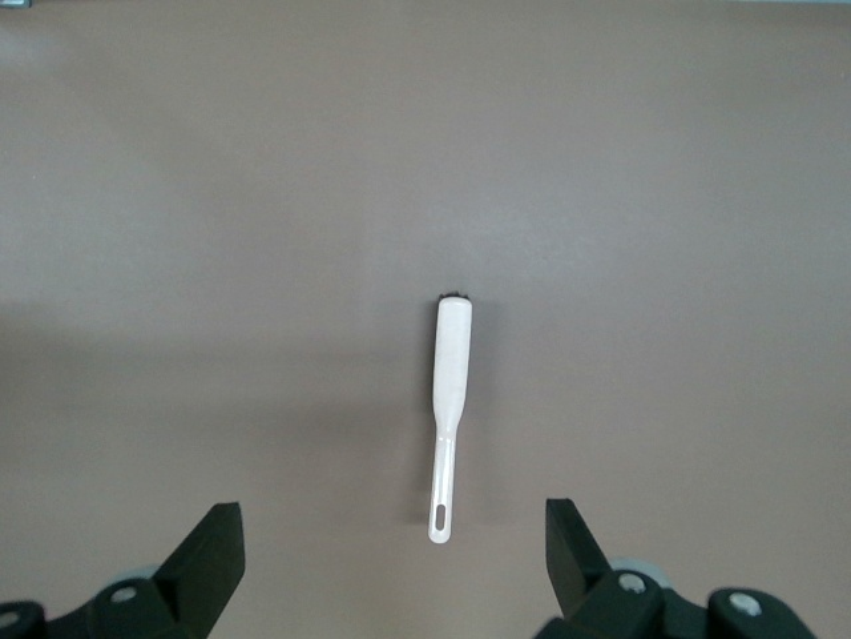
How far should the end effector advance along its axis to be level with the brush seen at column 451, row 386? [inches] 17.1
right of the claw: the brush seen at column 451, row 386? Yes.
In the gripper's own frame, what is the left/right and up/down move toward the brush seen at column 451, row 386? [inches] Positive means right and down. [1.6, 2.6]
